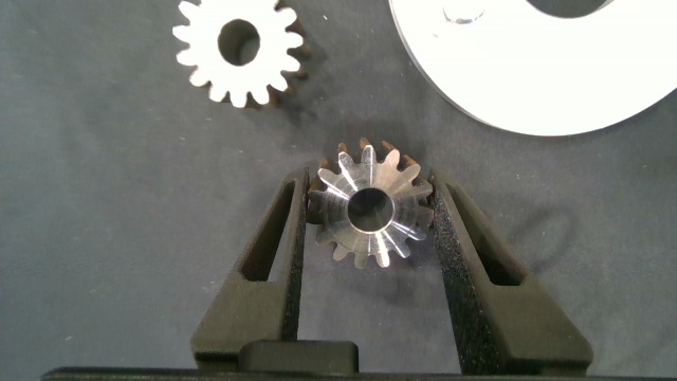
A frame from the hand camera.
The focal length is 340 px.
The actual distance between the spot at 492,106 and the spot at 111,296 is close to 0.191 metres.
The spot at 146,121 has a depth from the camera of 0.143 metres.
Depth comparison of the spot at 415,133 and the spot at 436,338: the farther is the spot at 436,338.
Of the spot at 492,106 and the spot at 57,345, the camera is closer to the spot at 492,106.
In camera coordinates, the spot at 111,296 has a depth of 0.162 metres.
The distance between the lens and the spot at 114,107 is 0.142 metres.
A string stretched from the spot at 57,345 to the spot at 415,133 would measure 0.200 metres.
